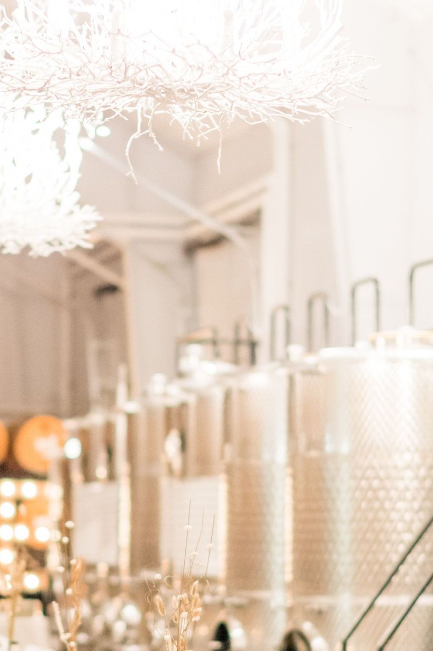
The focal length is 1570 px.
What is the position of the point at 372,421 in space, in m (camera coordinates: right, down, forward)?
(0.88, 0.55, 8.95)

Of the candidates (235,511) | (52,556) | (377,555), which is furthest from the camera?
(52,556)

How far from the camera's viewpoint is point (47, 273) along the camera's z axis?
1942 cm

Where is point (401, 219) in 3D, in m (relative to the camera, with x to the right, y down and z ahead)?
(1.32, -0.75, 11.44)

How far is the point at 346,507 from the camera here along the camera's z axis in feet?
29.6

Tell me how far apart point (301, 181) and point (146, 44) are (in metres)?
8.09

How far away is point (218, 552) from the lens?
420 inches

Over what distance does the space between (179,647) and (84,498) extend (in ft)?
34.0

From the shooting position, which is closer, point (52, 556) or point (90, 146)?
point (90, 146)

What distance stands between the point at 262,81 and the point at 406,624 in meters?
4.97

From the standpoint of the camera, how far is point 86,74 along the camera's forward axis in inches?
172

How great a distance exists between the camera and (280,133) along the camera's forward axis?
1251 centimetres

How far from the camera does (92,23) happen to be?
4340mm

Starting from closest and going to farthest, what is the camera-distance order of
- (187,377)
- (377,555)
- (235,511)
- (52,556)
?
(377,555) → (235,511) → (187,377) → (52,556)

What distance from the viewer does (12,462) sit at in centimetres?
1762

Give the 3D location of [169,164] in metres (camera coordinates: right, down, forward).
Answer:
(-0.46, -1.56, 15.45)

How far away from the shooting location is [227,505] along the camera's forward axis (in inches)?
415

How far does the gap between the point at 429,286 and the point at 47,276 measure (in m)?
9.00

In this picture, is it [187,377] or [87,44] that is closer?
[87,44]

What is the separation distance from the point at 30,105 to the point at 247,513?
5.78 metres

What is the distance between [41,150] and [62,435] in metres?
10.8

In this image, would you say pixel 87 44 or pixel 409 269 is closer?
pixel 87 44

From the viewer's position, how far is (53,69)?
441cm
